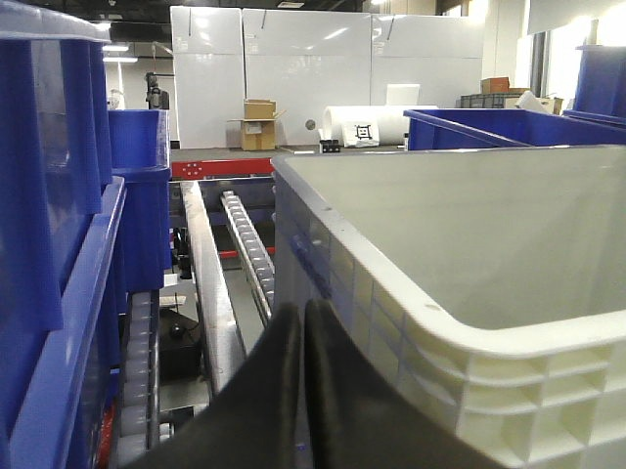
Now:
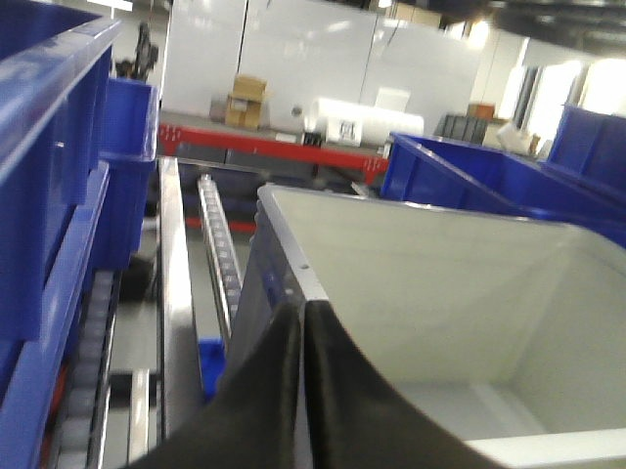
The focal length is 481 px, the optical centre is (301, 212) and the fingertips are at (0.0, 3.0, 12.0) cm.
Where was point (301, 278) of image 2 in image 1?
[325, 218]
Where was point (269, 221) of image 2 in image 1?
[285, 182]
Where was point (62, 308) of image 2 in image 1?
[84, 302]
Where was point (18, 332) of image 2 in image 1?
[39, 320]
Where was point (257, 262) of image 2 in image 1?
[283, 232]
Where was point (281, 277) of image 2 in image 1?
[307, 232]
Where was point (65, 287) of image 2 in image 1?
[86, 283]
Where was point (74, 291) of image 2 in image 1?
[97, 286]
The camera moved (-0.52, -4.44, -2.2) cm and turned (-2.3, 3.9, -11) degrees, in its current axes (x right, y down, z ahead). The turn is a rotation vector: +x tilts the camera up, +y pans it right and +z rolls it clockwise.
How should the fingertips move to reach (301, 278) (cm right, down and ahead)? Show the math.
In image 1: (325, 218)
Lens distortion: small
Corrected for the turn = (325, 218) rotated by (2.3, -3.9, 11) degrees = (293, 200)
Shift in y = 200 - 278 = -78 px
Pixels from centre = 200 - 212 = -12 px
Depth = (focal length · move down - pixels from centre · move ahead) / shift = (481 · (-4.44) - (-12) · (-2.2)) / (-78) = (-2135.64 - 26.4) / (-78) = -2162.04 / (-78) = 27.7 cm
Right of the camera = (x - centre x) · depth / focal length = (301 - 301) · 27.7 / 481 = 0.0 cm
Down from the camera = (y - centre y) · depth / focal length = (278 - 212) · 27.7 / 481 = 3.8 cm
From the fingertips = (right, down, depth) - fingertips = (0.0, 3.8, 27.7) - (0.0, 3.0, 12.0) = (0.0, 0.8, 15.7) cm
Between the fingers? no
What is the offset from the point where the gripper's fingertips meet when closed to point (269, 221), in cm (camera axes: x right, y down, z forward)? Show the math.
In image 1: (285, 182)
Lens distortion: small
Corrected for the turn = (285, 182) rotated by (2.3, -3.9, 11) degrees = (260, 157)
Shift in y = 157 - 221 = -64 px
Pixels from centre = 157 - 212 = -55 px
Depth = (focal length · move down - pixels from centre · move ahead) / shift = (481 · (-4.44) - (-55) · (-2.2)) / (-64) = (-2135.64 - 121) / (-64) = -2256.64 / (-64) = 35.3 cm
Right of the camera = (x - centre x) · depth / focal length = (269 - 301) · 35.3 / 481 = -2.3 cm
Down from the camera = (y - centre y) · depth / focal length = (221 - 212) · 35.3 / 481 = 0.7 cm
From the fingertips = (right, down, depth) - fingertips = (-2.3, 0.7, 35.3) - (0.0, 3.0, 12.0) = (-2.3, -2.3, 23.3) cm
Between the fingers? no
